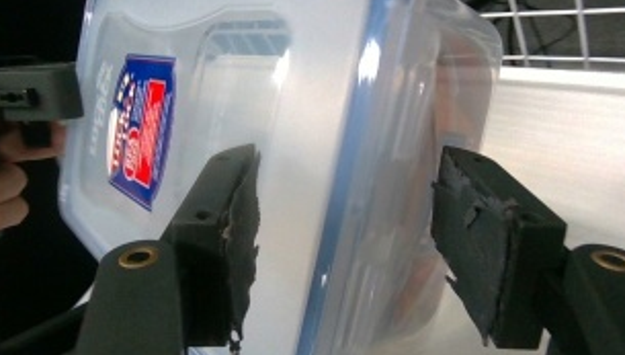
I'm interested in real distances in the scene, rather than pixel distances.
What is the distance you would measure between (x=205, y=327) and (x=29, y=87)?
187 mm

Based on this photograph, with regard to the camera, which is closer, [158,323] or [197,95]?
[158,323]

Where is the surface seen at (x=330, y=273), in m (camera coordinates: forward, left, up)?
(0.094, -0.004, -0.020)

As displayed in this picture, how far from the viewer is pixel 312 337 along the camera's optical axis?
9.7 centimetres

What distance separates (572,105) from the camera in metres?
0.195

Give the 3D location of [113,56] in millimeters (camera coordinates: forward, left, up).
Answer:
(205, 94, 57)

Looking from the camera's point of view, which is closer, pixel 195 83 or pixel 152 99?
pixel 195 83

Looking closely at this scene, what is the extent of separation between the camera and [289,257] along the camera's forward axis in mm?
102

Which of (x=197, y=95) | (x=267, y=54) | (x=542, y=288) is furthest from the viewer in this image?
(x=197, y=95)

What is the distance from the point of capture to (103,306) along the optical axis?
2.20 inches

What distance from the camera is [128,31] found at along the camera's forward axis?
0.196 metres

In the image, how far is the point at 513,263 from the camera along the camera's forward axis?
74mm

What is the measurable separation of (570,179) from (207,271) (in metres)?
0.181

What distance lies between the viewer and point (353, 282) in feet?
0.328

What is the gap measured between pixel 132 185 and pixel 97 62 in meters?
0.070

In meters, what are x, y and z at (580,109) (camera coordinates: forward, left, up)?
(0.193, -0.116, 0.029)

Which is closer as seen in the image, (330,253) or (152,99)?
(330,253)

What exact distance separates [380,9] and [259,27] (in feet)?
0.144

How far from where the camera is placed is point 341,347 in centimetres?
10.8

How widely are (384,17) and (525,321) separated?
6.0cm

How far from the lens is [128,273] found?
0.062m

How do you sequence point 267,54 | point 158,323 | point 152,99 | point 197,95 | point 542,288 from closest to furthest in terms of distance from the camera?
1. point 158,323
2. point 542,288
3. point 267,54
4. point 197,95
5. point 152,99

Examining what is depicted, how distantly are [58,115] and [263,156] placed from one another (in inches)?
5.83
